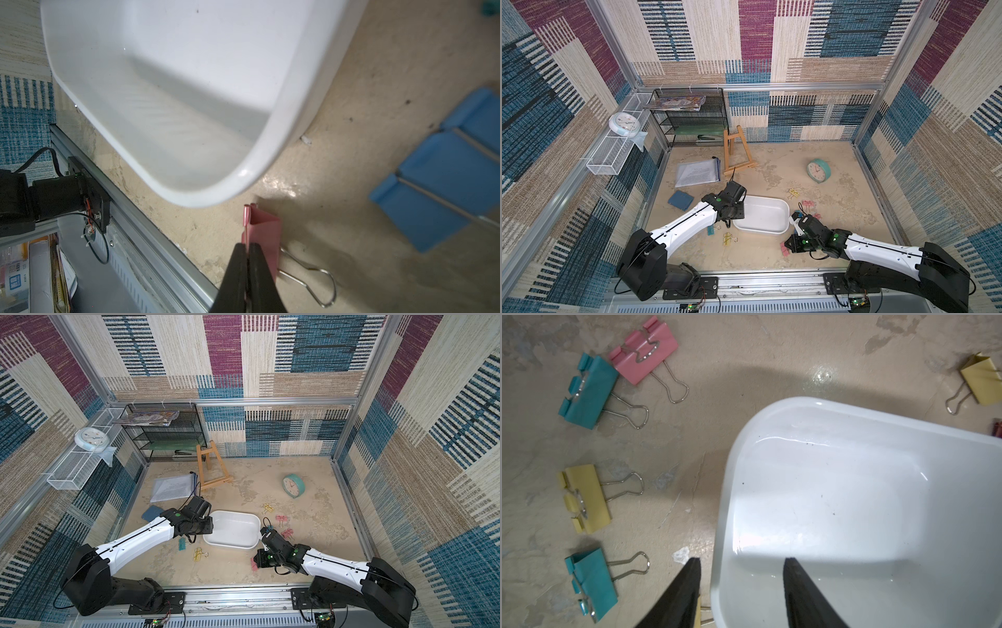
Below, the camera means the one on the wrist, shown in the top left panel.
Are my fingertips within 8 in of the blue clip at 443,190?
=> Yes.
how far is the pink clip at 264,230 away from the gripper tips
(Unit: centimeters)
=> 1.5 cm.
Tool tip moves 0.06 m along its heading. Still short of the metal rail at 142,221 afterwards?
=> Yes.
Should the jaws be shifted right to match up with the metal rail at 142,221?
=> No.
